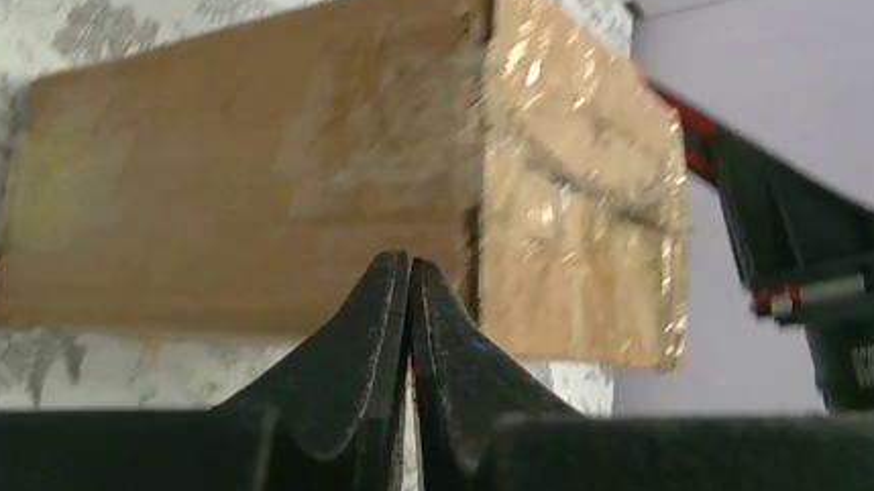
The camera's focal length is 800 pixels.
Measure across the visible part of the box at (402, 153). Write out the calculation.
Actual size ≈ 25.5 cm
Endpoints: (21, 130), (682, 170)
Size in pixels = √((682 − 21)² + (170 − 130)²) = 662 px
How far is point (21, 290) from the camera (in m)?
0.291
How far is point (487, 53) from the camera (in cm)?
19.8
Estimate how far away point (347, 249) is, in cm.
20.5
